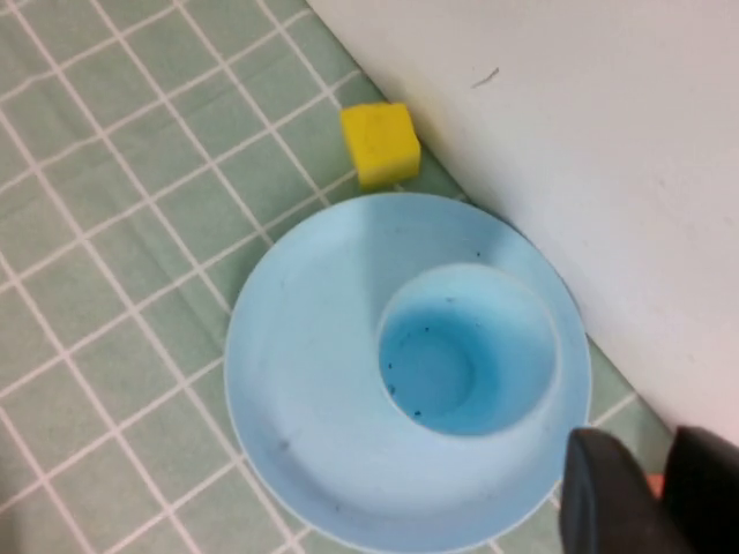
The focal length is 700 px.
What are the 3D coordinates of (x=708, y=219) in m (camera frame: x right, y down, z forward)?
(0.127, -0.024, 0.256)

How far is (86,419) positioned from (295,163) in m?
0.185

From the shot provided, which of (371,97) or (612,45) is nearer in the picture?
(612,45)

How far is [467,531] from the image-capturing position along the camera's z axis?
0.362 metres

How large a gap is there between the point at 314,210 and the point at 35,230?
156 millimetres

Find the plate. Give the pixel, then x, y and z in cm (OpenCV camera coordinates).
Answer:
[301, 369], at (-3.2, 4.6, 38.1)

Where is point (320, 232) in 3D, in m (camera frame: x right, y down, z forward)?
(-0.023, -0.030, 0.399)

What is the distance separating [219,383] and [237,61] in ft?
0.664

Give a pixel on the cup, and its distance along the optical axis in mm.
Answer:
(468, 352), 379 mm

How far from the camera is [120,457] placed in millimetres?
361

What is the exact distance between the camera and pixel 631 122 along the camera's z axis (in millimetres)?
256

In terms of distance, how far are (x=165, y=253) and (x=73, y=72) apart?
0.130 m

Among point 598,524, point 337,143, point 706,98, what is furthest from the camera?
point 337,143

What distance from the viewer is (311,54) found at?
1.457 feet

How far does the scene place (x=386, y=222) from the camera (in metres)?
0.407

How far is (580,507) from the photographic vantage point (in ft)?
0.322

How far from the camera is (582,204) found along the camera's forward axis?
1.054 ft

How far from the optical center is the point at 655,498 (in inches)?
3.57

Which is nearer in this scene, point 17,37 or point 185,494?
point 185,494
